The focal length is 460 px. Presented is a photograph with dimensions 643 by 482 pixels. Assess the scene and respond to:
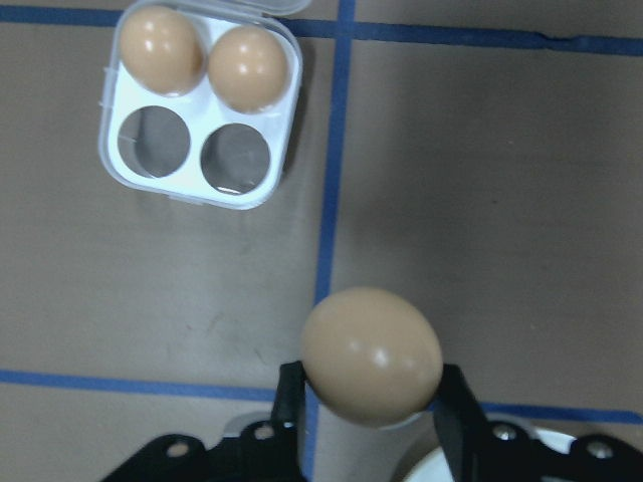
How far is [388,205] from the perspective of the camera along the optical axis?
293 mm

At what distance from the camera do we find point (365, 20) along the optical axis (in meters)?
0.276

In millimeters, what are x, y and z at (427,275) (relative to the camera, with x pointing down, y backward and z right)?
(22, -300, 66)

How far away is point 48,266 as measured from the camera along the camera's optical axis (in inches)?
12.00

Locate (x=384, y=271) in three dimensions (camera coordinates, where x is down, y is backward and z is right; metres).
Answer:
(0.019, -0.300, 0.038)

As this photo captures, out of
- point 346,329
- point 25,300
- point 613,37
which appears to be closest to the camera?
point 346,329

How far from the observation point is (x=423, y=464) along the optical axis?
308mm

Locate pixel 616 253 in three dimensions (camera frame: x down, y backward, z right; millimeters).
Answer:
(8, -294, 184)

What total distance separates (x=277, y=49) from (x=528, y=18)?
15.2 cm

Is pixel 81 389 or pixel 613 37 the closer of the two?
pixel 613 37

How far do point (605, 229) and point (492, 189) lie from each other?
0.249ft

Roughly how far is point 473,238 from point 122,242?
22.6 centimetres

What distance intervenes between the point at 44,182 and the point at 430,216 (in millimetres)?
246

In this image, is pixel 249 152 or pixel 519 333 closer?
pixel 249 152

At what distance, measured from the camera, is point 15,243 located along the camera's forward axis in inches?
11.93

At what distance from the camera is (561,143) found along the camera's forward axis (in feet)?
0.932

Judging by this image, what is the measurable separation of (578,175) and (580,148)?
0.016m

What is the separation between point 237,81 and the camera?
8.98 inches

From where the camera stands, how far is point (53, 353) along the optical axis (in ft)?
1.034

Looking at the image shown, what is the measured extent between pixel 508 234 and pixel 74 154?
0.914 feet

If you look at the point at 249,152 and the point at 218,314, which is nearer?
the point at 249,152

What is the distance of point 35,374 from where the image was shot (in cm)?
31.7

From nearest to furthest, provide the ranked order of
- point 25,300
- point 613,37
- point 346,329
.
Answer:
point 346,329
point 613,37
point 25,300
